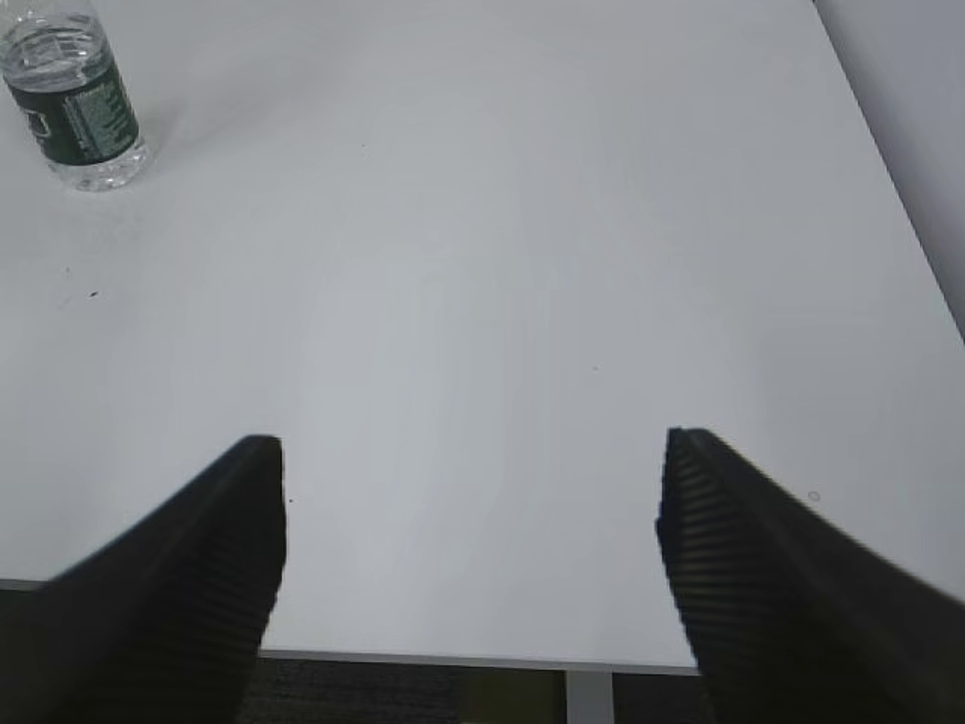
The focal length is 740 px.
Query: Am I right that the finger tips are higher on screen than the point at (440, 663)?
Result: Yes.
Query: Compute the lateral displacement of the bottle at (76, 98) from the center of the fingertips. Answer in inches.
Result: From here, 8.6 in left.
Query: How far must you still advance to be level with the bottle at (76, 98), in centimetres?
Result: 34.0 cm along the approach axis.
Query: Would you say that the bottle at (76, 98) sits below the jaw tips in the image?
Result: No.
